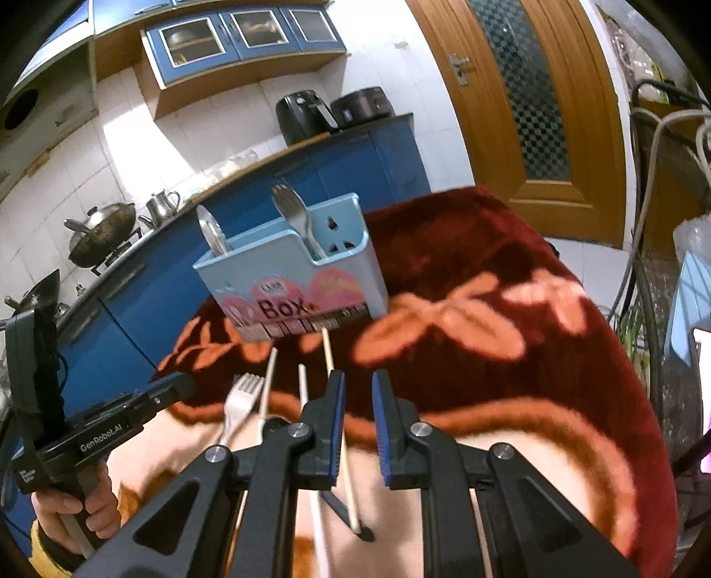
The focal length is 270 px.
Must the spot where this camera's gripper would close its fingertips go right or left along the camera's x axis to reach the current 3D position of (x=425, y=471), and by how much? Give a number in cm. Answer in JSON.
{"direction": "right", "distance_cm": 1.9}

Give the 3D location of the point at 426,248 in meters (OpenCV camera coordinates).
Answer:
(0.087, -0.074, 0.324)

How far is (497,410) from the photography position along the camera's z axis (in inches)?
5.61

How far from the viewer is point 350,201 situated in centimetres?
25.4

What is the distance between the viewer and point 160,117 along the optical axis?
77.0 cm

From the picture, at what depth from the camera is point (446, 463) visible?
0.063 meters

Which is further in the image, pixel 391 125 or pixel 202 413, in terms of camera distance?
pixel 391 125

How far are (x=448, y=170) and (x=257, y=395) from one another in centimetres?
154.3

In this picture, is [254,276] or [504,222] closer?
[254,276]

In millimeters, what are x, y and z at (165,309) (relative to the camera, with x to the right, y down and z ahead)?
(-547, 1, 641)

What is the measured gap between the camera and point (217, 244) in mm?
293

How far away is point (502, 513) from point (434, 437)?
0.033m

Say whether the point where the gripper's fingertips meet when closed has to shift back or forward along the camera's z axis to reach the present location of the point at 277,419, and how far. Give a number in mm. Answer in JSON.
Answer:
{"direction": "forward", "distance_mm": 62}

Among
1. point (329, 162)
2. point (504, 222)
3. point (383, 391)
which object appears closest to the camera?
point (383, 391)

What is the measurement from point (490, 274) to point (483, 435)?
178mm

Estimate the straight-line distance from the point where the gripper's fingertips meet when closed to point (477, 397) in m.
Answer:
0.083

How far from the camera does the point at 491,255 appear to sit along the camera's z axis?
0.875ft

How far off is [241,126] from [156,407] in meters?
1.457

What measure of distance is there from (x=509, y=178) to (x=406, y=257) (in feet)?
4.080

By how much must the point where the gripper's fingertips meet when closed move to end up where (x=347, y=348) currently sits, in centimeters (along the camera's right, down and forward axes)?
(-0.9, -0.1, 11.2)

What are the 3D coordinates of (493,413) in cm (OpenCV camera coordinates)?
(8.4, 6.4, 14.2)

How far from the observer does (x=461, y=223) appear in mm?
336

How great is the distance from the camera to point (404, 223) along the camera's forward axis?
41.3 cm

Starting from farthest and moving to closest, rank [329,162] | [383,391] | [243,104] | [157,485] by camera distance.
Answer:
[243,104], [329,162], [157,485], [383,391]

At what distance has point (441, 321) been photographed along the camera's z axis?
0.220m

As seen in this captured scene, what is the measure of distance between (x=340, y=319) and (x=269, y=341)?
9.2 centimetres

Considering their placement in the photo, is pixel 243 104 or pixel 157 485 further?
pixel 243 104
